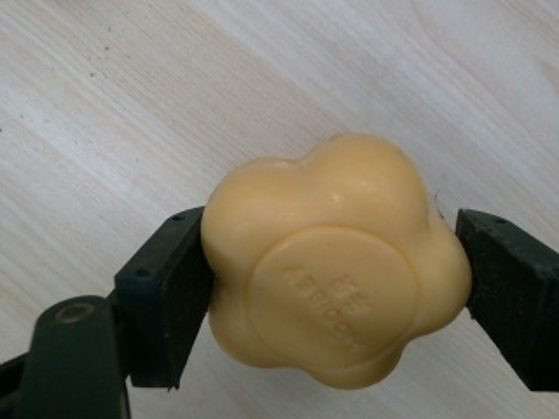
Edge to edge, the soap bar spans 0.056 m.
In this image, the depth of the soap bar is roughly 0.073 m.
